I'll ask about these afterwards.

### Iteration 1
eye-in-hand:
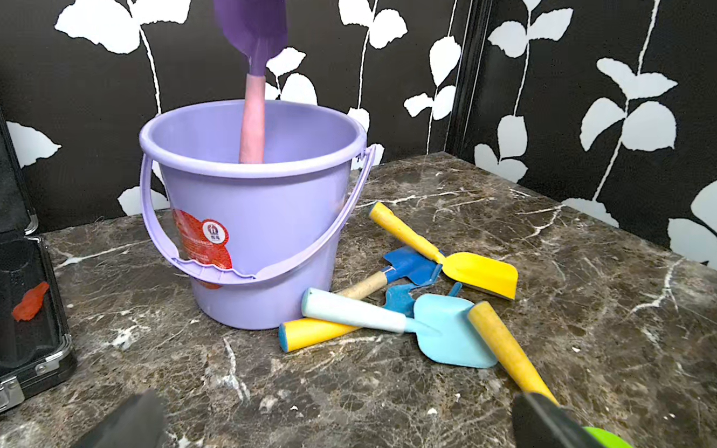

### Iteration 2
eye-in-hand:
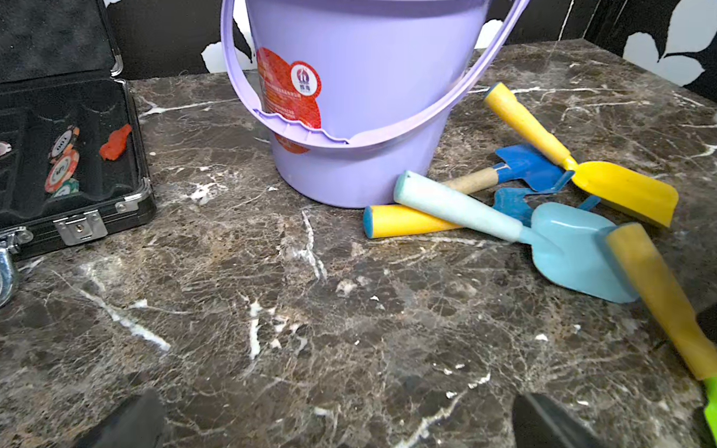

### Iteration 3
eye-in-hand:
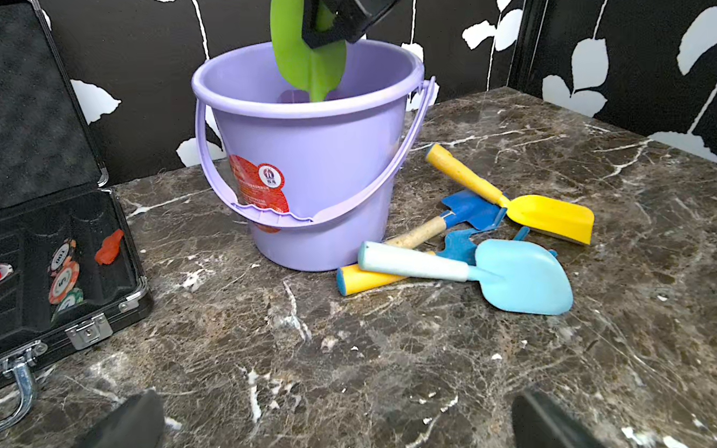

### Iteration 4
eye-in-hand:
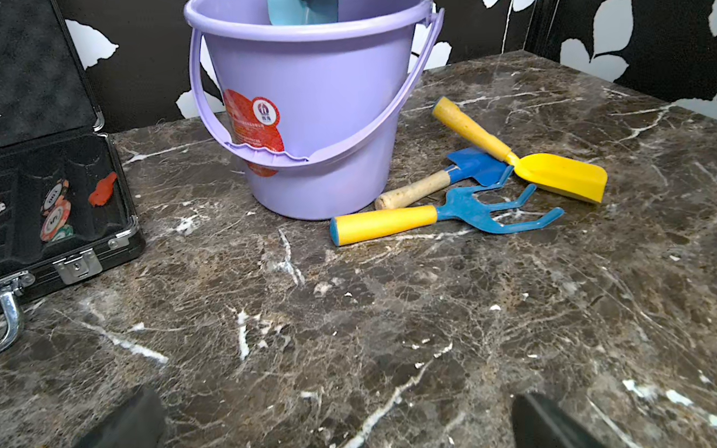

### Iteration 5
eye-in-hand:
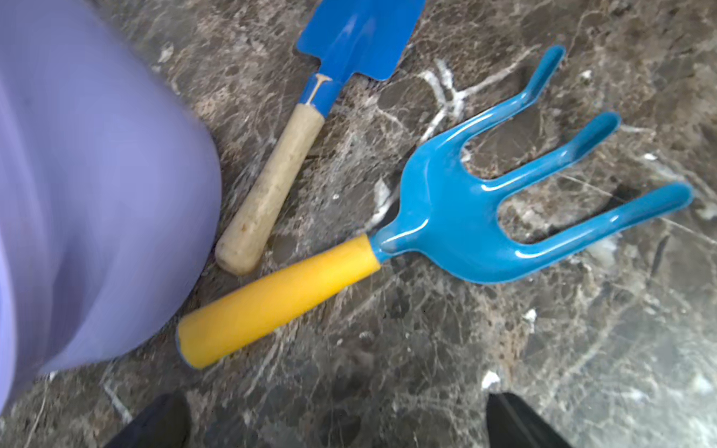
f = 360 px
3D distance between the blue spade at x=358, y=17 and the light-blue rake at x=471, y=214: 4.9 in
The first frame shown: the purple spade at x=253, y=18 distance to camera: 11.6 in
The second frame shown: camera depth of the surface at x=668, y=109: 20.5 in
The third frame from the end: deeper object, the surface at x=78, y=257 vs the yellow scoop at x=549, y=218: the yellow scoop at x=549, y=218
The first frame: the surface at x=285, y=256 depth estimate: 12.6 in
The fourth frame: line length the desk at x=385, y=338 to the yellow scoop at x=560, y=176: 10.6 in
